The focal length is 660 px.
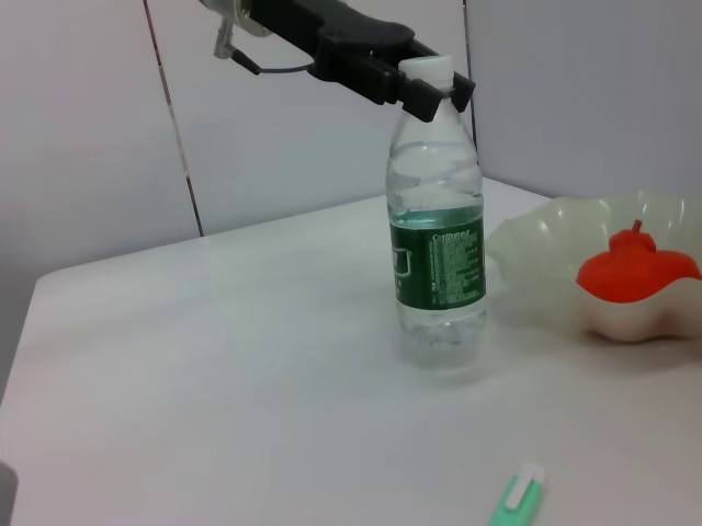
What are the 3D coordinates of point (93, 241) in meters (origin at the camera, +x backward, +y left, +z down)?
(-0.824, 0.326, -0.028)

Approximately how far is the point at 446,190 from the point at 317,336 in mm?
180

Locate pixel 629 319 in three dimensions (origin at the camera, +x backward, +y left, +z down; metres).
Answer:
(-0.430, -0.174, 0.035)

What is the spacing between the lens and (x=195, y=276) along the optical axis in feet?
2.359

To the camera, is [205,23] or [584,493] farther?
[205,23]

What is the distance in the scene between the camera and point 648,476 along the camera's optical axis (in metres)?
0.341

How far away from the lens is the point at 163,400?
479mm

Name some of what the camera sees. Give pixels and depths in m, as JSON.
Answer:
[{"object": "orange", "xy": [636, 274], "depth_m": 0.439}, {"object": "bottle", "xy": [439, 251], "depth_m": 0.438}, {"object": "green art knife", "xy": [520, 495], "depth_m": 0.326}, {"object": "fruit plate", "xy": [539, 236], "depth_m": 0.559}]

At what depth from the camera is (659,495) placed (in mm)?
327

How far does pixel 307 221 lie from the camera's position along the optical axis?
85.6 cm

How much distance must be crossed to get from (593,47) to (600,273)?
1.063 feet

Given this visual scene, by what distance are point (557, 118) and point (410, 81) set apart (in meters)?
0.412

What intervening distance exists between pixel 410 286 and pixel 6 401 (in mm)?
322

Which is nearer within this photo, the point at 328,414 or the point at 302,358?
the point at 328,414

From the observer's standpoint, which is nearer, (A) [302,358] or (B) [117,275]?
(A) [302,358]

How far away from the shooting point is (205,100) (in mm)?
814

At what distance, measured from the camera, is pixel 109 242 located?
83.0 centimetres

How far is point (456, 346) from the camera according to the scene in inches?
19.38
